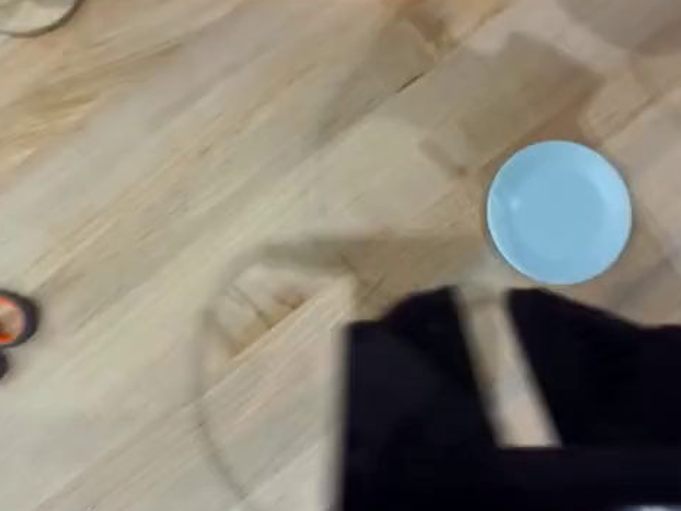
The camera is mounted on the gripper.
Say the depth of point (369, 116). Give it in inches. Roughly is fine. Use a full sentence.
The image puts point (369, 116) at a depth of 17 inches.
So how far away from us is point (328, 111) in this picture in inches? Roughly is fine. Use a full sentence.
Relative to the camera, point (328, 111) sits at a depth of 17 inches.
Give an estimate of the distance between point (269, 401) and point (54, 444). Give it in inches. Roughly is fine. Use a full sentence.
Measured point to point, point (269, 401) and point (54, 444) are 7 inches apart.
